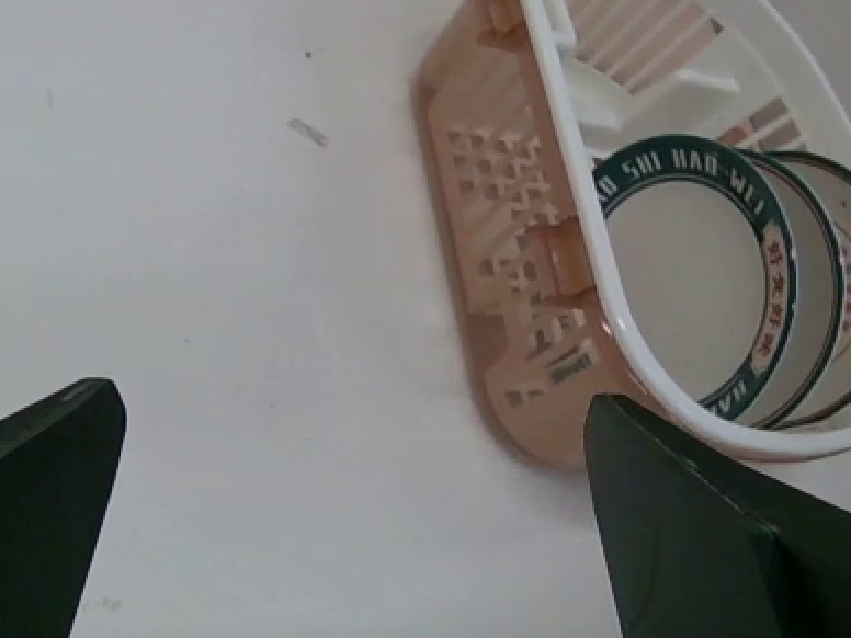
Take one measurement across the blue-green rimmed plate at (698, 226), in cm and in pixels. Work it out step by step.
True size ≈ 17.8 cm
Edge pixels: (673, 134), (746, 407)
Size in pixels = √((746 - 673)² + (407 - 134)²) = 283 px
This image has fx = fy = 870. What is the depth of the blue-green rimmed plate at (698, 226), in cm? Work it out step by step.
Depth = focal length × true size / size in pixels = 870 × 17.8 / 283 = 54.7 cm
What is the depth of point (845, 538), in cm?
8.1
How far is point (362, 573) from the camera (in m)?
0.50
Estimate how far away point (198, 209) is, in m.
0.54
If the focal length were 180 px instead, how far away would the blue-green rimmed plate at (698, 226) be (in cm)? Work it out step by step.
Depth = focal length × true size / size in pixels = 180 × 17.8 / 283 = 11.3 cm
